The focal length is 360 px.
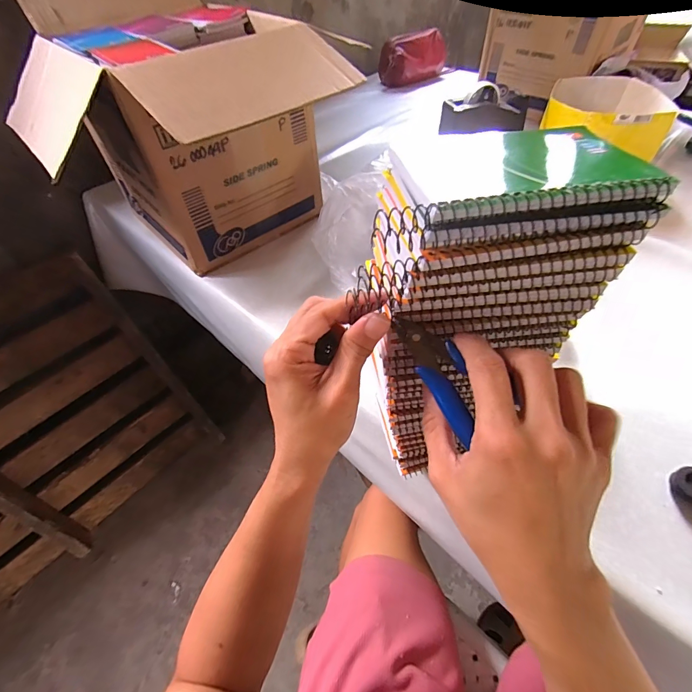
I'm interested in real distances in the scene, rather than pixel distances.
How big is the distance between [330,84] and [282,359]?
425 millimetres

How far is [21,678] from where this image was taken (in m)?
0.879

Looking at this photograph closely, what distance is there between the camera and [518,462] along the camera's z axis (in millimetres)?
168

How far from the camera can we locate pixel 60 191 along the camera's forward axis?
2.732 ft

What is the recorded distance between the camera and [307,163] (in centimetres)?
62.0

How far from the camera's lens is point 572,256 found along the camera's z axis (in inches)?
7.80

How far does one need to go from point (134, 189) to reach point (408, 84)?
3.110 ft

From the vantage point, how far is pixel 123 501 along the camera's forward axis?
114.9 cm

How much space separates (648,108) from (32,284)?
1412mm

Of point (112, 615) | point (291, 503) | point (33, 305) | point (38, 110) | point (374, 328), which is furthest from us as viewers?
point (112, 615)

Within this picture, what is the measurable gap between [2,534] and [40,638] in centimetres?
28.4

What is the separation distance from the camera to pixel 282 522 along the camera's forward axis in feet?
0.778

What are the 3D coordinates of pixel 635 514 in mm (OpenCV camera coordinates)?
(291, 169, 361)

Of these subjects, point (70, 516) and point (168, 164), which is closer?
point (168, 164)

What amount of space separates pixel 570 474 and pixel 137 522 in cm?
132.7

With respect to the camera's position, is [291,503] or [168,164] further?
[168,164]

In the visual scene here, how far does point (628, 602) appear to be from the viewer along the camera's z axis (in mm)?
318

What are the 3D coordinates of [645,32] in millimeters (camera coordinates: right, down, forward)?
(1315, -1375, 1575)

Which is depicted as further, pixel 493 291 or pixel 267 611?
pixel 267 611

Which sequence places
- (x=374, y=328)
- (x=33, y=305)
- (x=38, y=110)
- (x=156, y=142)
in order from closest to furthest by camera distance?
(x=374, y=328), (x=156, y=142), (x=38, y=110), (x=33, y=305)

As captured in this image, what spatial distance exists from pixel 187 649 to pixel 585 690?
25.0 cm

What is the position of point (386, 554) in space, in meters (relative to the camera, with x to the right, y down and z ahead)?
(0.057, 0.294, 0.507)

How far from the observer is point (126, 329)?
102.1 centimetres
